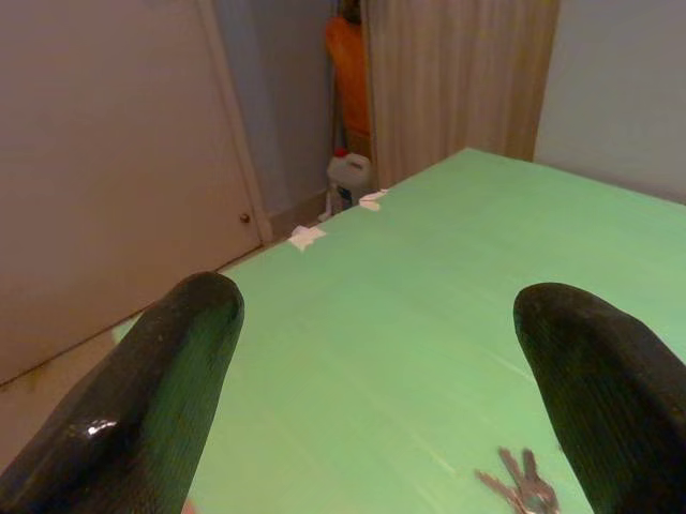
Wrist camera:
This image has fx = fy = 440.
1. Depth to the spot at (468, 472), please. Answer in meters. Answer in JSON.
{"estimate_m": 0.303}
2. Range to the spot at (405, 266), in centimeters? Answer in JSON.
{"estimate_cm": 49.4}
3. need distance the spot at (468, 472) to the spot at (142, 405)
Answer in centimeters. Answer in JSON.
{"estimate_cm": 30.0}
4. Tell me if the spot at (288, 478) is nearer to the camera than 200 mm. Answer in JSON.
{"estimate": false}
